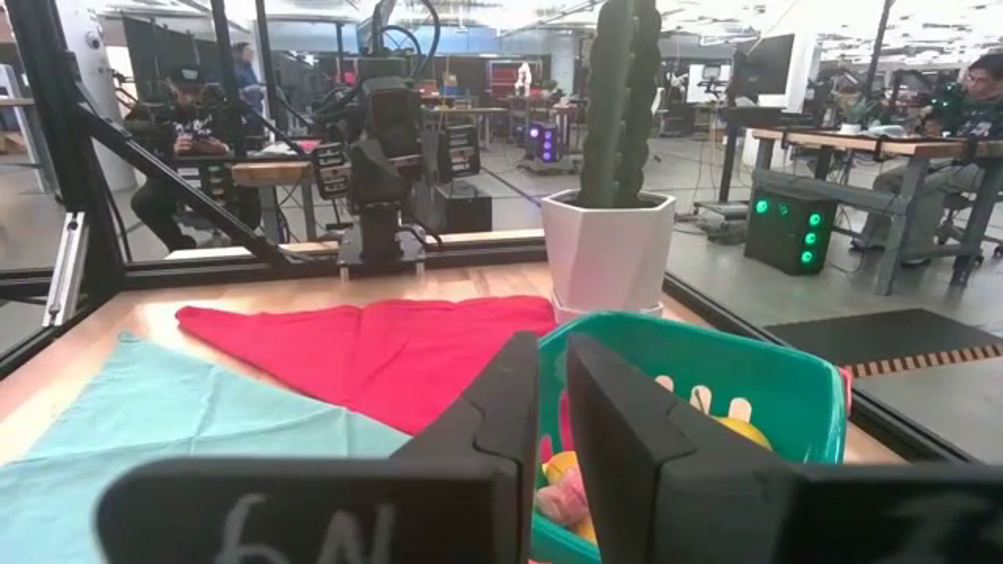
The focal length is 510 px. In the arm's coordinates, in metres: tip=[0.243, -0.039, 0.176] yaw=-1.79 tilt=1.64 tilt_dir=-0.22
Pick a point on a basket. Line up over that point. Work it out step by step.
Basket: pixel (706, 390)
Spot straight below the gripper: below the image
Error right in the image ≈ 0.139 m
Error up in the image ≈ 0.228 m
Image right, in the arm's axes = (cos(yaw), sin(yaw)) = (cos(-1.79), sin(-1.79)) = (-0.217, -0.976)
Image up, in the arm's axes = (-sin(yaw), cos(yaw)) = (0.976, -0.217)
Move = error right × image right + error up × image up = 0.139 × (-0.217, -0.976) + 0.228 × (0.976, -0.217) = (0.192, -0.185) m
New position = tip + move = (0.243, -0.039) + (0.192, -0.185) = (0.435, -0.224) m
Distance to move = √(0.192² + (-0.185)²) = 0.267 m
Already lined up (within 0.02 m)? 0.267 ≥ 0.02, so no
